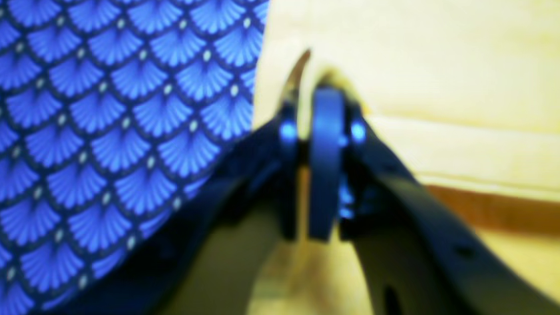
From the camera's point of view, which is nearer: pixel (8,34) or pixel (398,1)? pixel (398,1)
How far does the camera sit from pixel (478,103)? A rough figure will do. 162 mm
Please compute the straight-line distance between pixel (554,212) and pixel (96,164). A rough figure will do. 219 mm
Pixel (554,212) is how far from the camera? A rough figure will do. 145 mm
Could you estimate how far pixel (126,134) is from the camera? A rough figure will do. 199 mm
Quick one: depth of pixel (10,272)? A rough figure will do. 194 mm
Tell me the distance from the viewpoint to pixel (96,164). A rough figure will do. 198 mm
